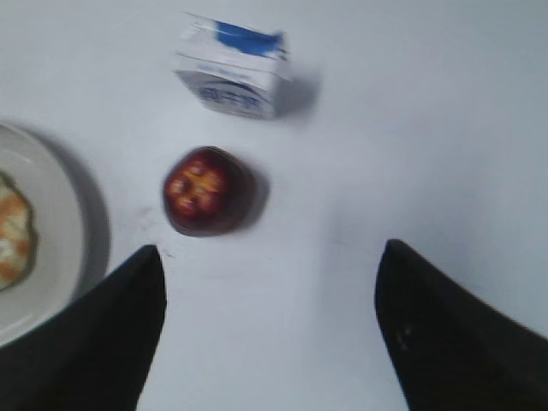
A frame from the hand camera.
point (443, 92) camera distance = 0.332 meters
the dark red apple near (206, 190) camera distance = 0.275 meters
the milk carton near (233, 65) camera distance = 0.259 meters
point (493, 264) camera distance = 0.336 meters
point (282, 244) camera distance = 0.345 meters
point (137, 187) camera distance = 0.349 meters
